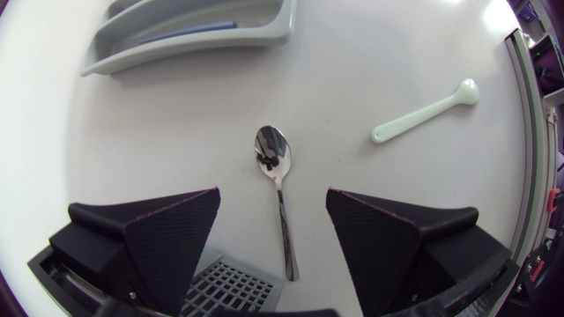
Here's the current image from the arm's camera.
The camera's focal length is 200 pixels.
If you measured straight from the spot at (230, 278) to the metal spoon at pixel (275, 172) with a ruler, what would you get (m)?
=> They're about 0.10 meters apart.
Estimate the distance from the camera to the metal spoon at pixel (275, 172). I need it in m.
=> Estimated at 0.16 meters.
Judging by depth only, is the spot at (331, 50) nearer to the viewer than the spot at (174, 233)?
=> No.
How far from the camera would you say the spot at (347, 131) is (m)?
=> Somewhere near 0.15 meters.
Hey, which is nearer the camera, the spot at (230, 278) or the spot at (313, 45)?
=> Should be the spot at (230, 278).
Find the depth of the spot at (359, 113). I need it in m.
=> About 0.15 meters from the camera.
